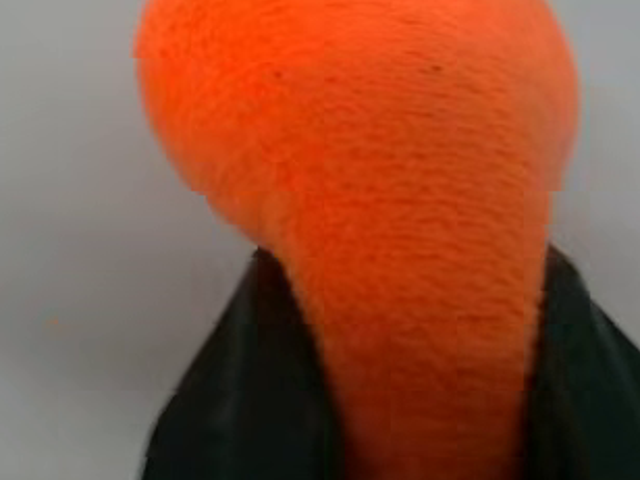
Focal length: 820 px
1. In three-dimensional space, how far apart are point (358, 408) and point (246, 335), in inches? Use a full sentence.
Taking depth into account, point (358, 408) and point (246, 335) are 0.4 in apart.
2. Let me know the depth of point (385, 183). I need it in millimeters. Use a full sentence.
From where the picture was taken, point (385, 183) is about 69 mm away.
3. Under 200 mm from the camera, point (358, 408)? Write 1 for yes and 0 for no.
1
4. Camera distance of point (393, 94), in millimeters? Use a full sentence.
Relative to the camera, point (393, 94) sits at a depth of 69 mm.
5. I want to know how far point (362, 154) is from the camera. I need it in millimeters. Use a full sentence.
Point (362, 154) is at a depth of 69 mm.
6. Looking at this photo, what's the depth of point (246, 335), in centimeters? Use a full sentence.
Relative to the camera, point (246, 335) sits at a depth of 6.8 cm.
